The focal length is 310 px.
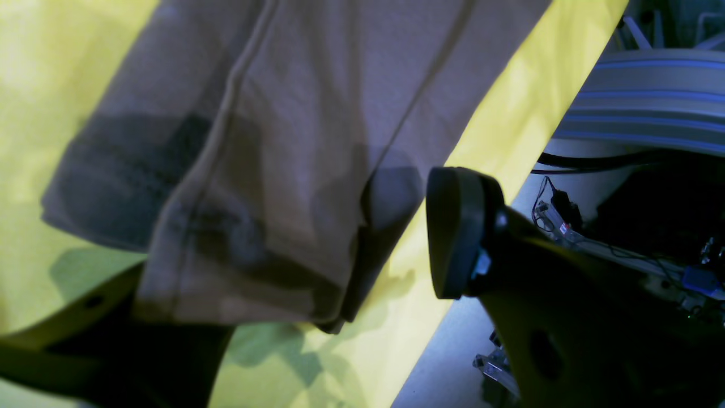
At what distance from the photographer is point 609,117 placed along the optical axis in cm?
26.5

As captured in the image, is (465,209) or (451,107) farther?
(451,107)

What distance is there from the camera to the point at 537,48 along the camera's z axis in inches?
6.70

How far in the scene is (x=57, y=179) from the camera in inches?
3.28

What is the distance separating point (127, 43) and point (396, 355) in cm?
18.3

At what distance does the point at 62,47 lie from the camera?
0.079m

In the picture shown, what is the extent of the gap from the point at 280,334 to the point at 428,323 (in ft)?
0.291

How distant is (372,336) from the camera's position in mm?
166

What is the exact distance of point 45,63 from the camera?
0.078 metres

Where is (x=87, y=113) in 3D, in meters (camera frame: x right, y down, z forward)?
(-0.077, -0.026, 0.084)

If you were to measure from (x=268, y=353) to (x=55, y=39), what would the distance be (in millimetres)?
130

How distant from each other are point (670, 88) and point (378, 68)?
25.9 cm

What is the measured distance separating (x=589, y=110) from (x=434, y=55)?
219mm

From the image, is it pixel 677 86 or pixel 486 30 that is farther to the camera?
pixel 677 86

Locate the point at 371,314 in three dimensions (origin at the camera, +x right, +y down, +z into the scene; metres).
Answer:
(0.001, 0.056, 0.161)

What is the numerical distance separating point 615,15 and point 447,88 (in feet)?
0.491

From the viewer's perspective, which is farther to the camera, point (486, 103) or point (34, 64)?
point (486, 103)

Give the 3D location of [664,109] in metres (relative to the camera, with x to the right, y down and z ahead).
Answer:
(0.228, -0.076, 0.233)

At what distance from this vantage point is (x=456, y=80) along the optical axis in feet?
0.470

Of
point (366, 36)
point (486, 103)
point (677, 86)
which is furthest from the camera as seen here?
point (677, 86)

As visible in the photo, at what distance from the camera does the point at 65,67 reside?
0.263 feet

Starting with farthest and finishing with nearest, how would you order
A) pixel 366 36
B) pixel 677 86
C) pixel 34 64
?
pixel 677 86 > pixel 366 36 > pixel 34 64

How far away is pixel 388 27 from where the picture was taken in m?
0.120
